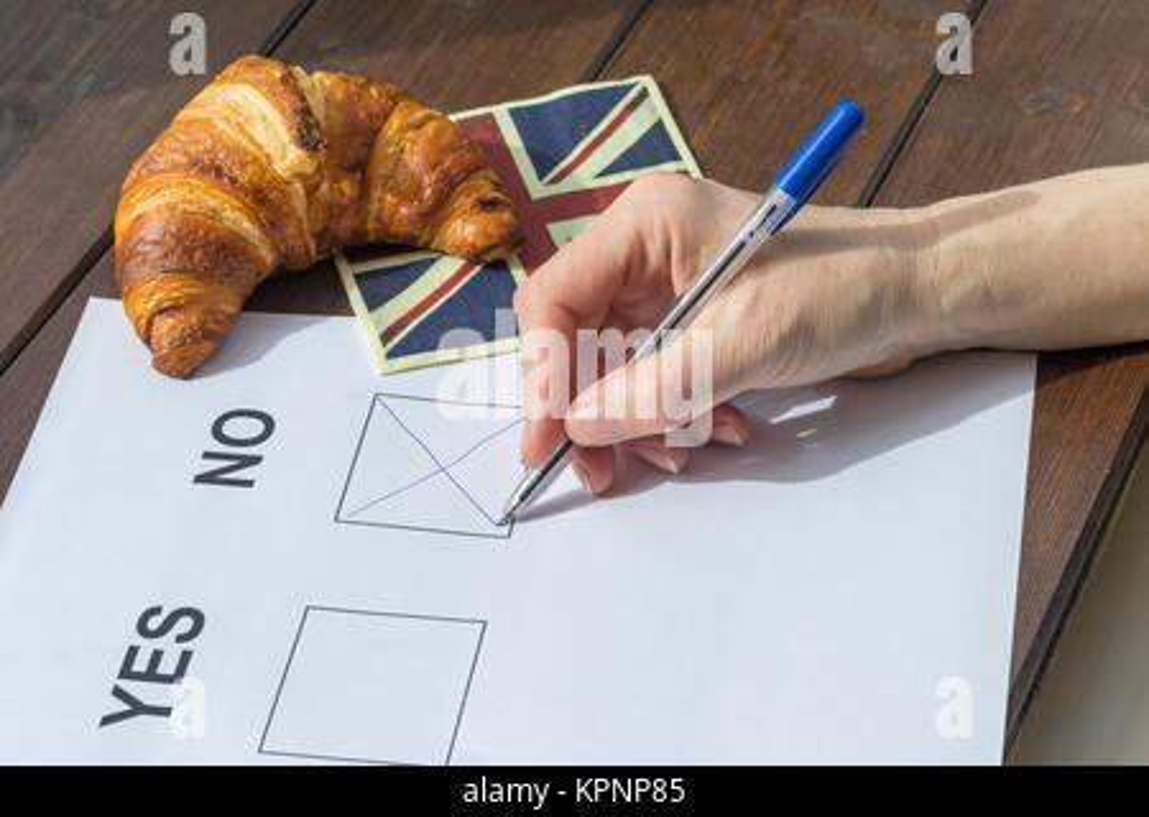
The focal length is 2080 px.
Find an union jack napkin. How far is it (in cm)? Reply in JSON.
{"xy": [550, 208], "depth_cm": 60.9}
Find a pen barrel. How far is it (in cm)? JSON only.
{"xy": [723, 266], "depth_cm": 53.9}
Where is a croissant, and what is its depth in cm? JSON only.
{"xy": [289, 195], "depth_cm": 57.5}
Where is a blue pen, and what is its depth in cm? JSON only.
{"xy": [728, 261], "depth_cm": 53.9}
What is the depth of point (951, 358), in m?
0.576
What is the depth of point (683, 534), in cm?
54.7
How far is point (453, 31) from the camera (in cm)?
64.7
